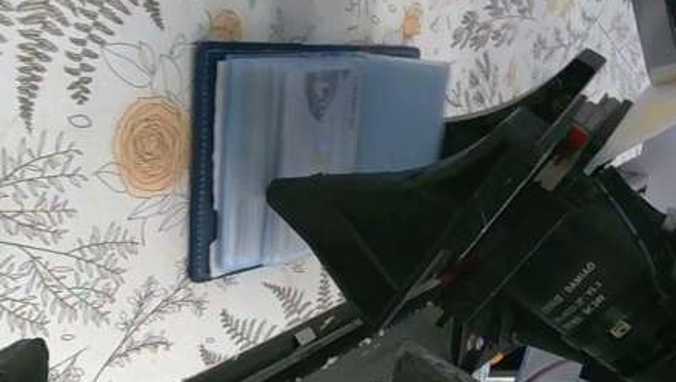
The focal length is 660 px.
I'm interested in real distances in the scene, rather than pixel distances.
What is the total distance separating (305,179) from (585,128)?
0.105 metres

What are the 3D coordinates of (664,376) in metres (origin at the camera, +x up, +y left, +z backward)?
(-0.065, -0.112, -0.244)

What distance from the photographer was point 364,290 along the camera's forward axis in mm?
278

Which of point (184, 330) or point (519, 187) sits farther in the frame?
point (184, 330)

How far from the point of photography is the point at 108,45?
23.8 cm

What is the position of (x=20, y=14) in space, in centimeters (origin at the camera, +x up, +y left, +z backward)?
(5.8, 10.4, -21.0)

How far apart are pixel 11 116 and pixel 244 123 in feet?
0.323

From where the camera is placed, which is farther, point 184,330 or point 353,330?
point 353,330

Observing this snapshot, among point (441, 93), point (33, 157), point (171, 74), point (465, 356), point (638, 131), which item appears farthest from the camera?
point (465, 356)

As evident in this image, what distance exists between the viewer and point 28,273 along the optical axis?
225 mm

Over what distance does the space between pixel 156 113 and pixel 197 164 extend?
29 millimetres

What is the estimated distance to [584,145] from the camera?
0.234 metres

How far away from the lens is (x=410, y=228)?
261mm

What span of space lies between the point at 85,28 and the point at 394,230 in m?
0.137

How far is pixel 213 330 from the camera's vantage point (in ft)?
1.012

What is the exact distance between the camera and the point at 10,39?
20.8cm

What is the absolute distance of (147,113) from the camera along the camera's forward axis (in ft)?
0.843

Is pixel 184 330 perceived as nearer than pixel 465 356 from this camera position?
Yes

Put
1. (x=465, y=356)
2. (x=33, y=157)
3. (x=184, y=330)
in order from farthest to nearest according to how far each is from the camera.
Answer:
(x=465, y=356) > (x=184, y=330) > (x=33, y=157)

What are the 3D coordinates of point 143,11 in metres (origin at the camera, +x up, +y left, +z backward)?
(0.067, 0.073, -0.247)

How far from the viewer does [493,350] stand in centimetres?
55.5

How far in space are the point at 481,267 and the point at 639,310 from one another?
0.178 feet

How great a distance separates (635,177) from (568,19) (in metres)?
0.310
